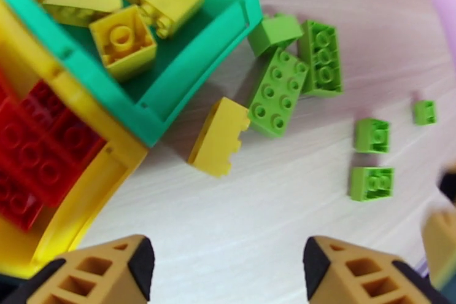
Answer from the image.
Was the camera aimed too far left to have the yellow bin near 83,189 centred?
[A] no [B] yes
[A] no

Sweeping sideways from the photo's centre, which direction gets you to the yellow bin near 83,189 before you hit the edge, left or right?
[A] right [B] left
[B] left

